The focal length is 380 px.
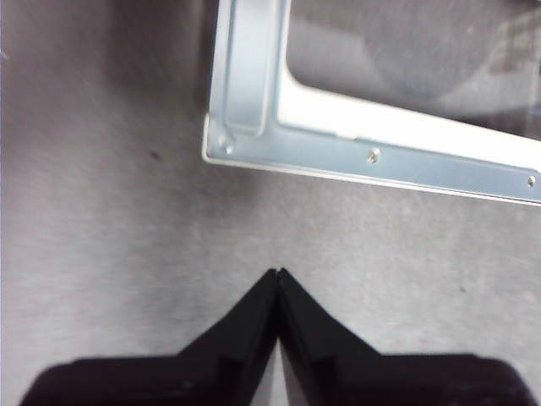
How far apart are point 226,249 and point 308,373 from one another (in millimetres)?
136

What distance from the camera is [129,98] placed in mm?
181

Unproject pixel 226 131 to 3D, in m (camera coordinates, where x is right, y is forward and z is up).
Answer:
(-0.020, 0.154, 0.029)

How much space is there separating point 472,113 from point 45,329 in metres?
0.29

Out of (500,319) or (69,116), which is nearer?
(69,116)

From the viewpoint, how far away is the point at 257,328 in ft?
0.29

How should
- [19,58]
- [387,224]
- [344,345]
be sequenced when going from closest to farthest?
[344,345]
[19,58]
[387,224]

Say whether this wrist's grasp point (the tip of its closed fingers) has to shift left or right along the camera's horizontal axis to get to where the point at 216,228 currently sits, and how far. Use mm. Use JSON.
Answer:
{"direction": "left", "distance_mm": 32}

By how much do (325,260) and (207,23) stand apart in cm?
14.5

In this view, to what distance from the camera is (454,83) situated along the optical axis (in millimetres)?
260

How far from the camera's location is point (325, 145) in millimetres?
174

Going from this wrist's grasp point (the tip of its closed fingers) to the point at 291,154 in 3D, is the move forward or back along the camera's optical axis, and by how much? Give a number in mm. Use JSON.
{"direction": "forward", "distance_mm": 35}

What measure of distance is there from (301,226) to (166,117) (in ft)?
0.31

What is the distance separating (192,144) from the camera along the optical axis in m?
0.19

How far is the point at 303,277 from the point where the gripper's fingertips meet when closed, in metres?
0.10

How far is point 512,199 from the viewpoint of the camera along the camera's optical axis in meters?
0.23

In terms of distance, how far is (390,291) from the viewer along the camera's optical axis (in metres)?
0.25

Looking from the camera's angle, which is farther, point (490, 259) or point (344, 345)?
point (490, 259)

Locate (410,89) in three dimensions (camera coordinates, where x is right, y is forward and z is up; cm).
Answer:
(8.5, 24.6, 7.3)

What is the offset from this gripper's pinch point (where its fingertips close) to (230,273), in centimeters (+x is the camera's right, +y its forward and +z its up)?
(-2.5, 7.5, -1.1)

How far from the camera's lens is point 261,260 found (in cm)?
21.5

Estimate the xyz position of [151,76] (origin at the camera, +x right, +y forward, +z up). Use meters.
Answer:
(-0.060, 0.184, 0.061)

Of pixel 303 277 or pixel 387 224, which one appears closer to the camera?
pixel 303 277

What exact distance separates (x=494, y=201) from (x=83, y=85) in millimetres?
278

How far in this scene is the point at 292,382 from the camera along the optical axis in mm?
97

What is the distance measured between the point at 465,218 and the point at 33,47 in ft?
0.90

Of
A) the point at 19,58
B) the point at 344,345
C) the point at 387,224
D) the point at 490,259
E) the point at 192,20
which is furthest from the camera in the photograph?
the point at 490,259
